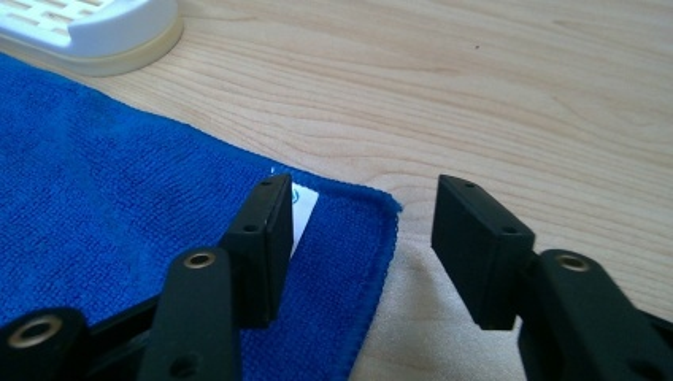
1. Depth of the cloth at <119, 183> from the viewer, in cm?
12.7 centimeters, roughly.
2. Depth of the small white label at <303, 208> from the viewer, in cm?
12.3 centimeters, roughly.
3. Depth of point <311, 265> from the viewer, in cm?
11.3 centimeters, roughly.
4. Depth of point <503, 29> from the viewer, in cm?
18.5 centimeters, roughly.
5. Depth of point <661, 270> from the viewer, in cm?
11.7 centimeters, roughly.
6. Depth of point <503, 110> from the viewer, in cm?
15.4 centimeters, roughly.
